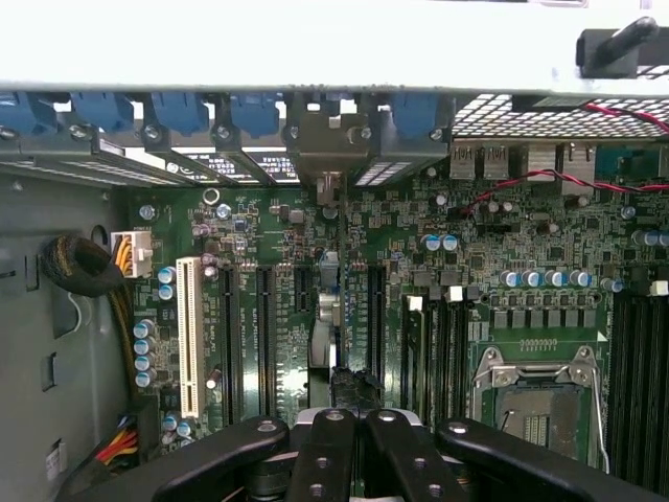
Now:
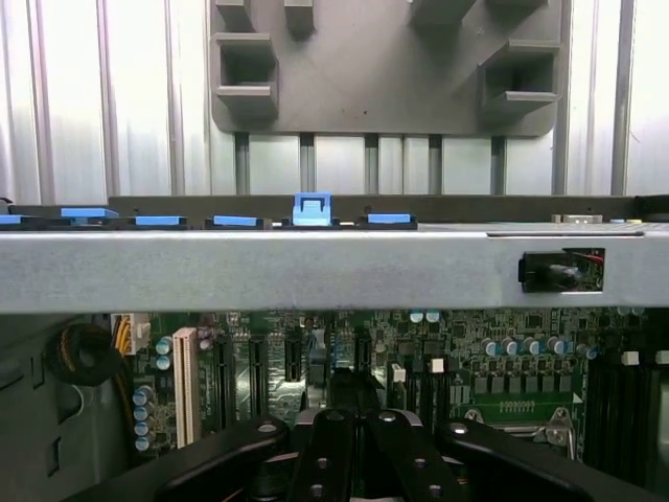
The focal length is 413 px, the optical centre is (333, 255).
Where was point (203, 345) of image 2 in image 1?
[208, 272]
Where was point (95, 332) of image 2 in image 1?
[94, 248]
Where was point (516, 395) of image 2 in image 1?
[538, 331]
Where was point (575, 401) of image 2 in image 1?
[599, 339]
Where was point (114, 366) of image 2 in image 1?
[114, 280]
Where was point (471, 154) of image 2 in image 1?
hidden
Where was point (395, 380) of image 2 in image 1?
[411, 309]
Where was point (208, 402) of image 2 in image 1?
[212, 337]
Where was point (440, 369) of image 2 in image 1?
[459, 298]
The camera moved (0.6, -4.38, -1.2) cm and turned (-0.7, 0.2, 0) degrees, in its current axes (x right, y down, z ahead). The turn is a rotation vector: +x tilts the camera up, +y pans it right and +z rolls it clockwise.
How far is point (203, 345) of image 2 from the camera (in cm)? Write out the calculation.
Same point in image 1: (208, 272)
Lens distortion: small
With the camera's turn undone = (208, 272) rotated by (0.7, -0.2, 0) degrees = (206, 267)
Disparity in y = 267 - 345 = -78 px
Pixels from centre = 267 - 255 = 12 px
Depth = (focal length · move down - pixels from centre · move ahead) / disparity = (413 · (-4.38) - 12 · (-1.2)) / (-78) = (-1808.94 - (-14.4)) / (-78) = -1794.54 / (-78) = 23.0 cm
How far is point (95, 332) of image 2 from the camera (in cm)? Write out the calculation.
Same point in image 1: (94, 248)
Lens distortion: small
With the camera's turn undone = (94, 248) rotated by (0.7, -0.2, 0) degrees = (92, 243)
Disparity in y = 243 - 332 = -89 px
Pixels from centre = 243 - 255 = -12 px
Depth = (focal length · move down - pixels from centre · move ahead) / disparity = (413 · (-4.38) - (-12) · (-1.2)) / (-89) = (-1808.94 - 14.4) / (-89) = -1823.34 / (-89) = 20.5 cm
